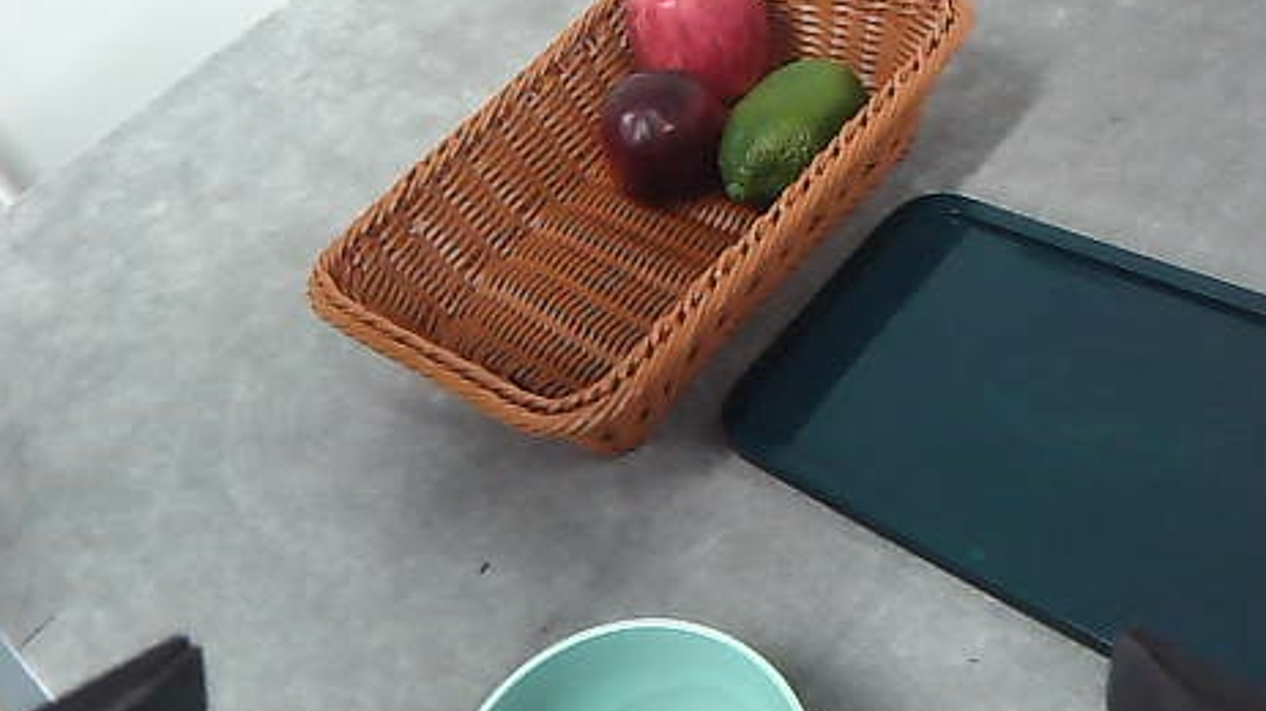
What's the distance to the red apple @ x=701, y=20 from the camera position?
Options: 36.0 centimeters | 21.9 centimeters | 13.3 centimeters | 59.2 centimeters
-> 59.2 centimeters
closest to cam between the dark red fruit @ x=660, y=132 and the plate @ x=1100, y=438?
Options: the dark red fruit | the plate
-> the plate
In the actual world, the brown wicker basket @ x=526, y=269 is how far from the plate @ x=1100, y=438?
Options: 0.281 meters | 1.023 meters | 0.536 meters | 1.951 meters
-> 0.281 meters
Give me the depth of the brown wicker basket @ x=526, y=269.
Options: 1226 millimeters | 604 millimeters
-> 604 millimeters
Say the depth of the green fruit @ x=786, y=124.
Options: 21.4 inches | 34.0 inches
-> 21.4 inches
